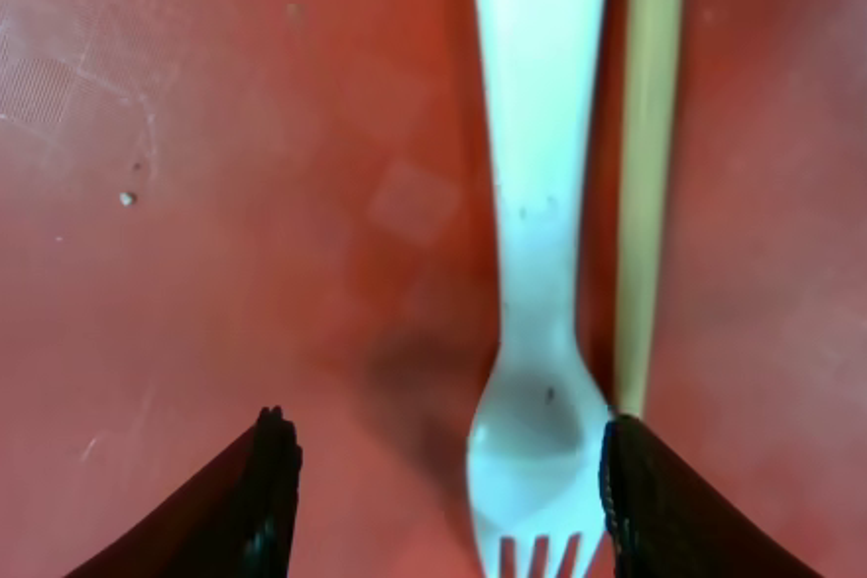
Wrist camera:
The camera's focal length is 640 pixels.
**Question:** Tell me whether the red tray near (116, 225) is left or right of the white fork near (539, 166) in the image.
[a] right [b] left
**Answer:** [b]

**Question:** On which side of the gripper's jaws does the wooden stick near (651, 166) appear in the photo, left or right?
[a] left [b] right
**Answer:** [b]

